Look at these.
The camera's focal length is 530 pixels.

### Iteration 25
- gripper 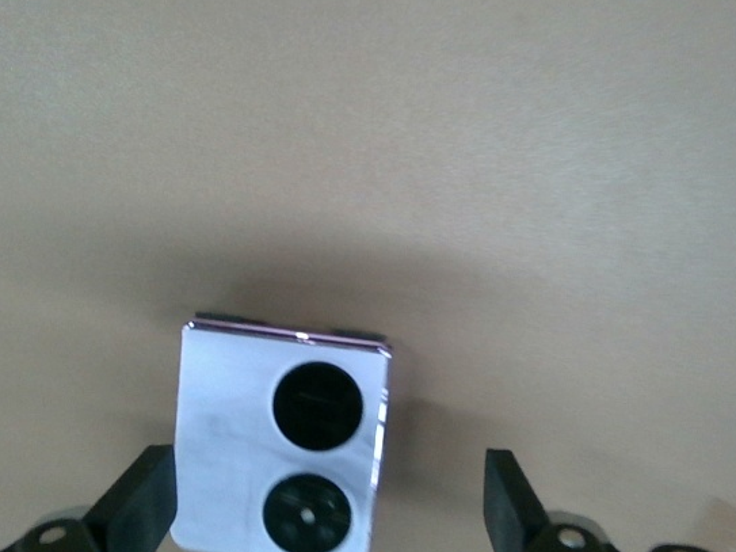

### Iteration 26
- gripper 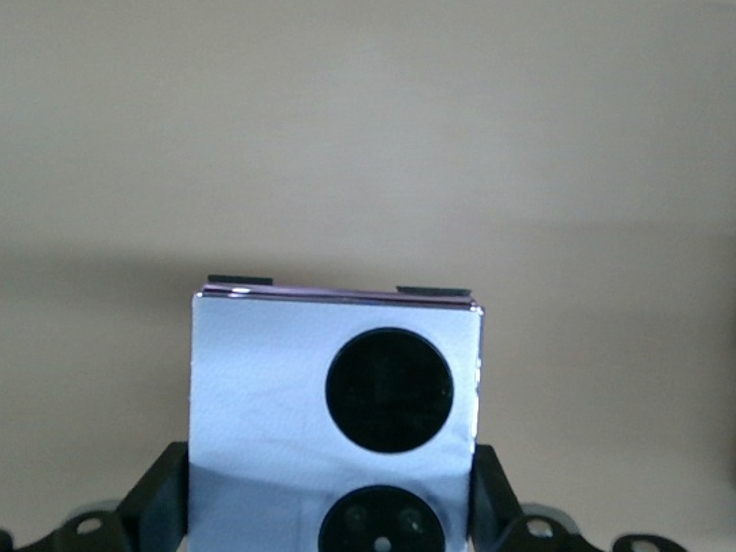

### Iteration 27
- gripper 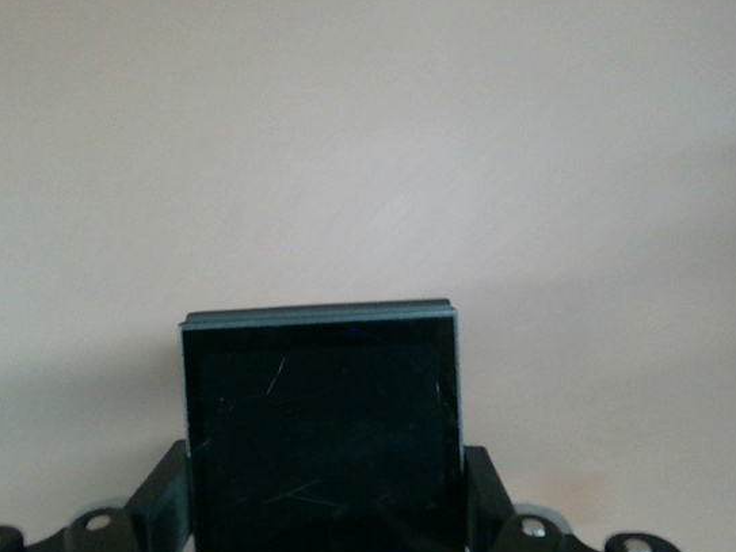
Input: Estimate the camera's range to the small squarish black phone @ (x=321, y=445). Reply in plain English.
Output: Close to 137 millimetres.
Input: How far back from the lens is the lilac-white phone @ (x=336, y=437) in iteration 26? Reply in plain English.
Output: Around 129 millimetres.
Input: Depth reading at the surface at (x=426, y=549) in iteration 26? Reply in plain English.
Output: It's about 125 millimetres away.
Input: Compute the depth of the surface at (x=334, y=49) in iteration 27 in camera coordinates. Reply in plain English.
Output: Maybe 238 millimetres.
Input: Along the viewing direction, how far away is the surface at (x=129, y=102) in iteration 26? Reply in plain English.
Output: The surface at (x=129, y=102) in iteration 26 sits about 304 millimetres away.
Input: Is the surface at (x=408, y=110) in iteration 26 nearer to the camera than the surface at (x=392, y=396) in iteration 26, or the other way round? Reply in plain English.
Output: The surface at (x=392, y=396) in iteration 26 is closer to the camera.
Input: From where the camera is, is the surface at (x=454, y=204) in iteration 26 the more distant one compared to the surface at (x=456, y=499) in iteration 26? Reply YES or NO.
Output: YES
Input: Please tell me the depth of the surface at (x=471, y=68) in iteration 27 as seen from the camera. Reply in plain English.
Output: Roughly 243 millimetres.
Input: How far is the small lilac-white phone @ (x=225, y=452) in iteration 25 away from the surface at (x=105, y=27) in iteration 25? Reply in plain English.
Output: 161 millimetres
